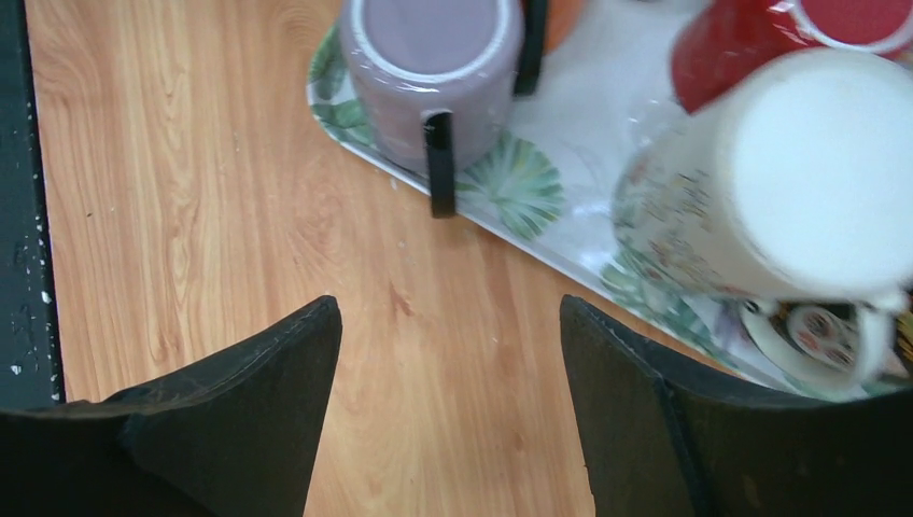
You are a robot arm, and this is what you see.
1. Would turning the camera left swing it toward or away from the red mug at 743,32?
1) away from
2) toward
1) away from
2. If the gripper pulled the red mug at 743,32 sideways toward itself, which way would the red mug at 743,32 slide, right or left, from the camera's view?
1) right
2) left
2) left
